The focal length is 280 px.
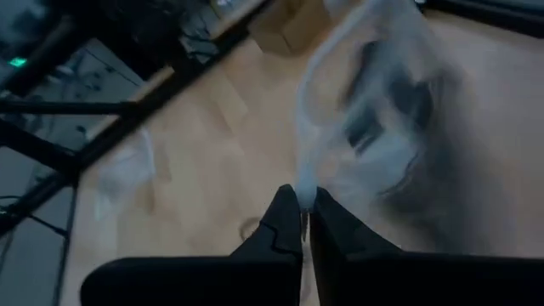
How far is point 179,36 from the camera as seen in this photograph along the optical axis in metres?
0.58

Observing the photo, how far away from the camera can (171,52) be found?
0.59 m

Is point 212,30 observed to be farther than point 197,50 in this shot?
Yes

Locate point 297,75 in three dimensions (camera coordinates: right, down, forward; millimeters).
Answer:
(40, -131, 459)

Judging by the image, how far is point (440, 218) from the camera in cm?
24.4

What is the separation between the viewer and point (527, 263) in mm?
34

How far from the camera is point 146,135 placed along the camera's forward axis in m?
0.60

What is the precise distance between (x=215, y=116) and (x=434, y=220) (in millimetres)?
385

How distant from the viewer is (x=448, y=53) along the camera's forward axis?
0.34 m

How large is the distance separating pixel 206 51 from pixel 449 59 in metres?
0.49

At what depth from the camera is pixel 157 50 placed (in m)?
0.56

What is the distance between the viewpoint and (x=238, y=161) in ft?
1.34

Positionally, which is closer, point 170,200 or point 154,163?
point 170,200

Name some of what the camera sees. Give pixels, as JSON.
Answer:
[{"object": "clear bag", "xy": [303, 197]}]

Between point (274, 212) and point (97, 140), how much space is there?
72.8 cm

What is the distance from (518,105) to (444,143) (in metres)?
0.07

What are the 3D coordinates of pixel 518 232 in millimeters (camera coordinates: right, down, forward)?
(191, 61, 213)

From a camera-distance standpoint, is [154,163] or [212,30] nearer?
[154,163]
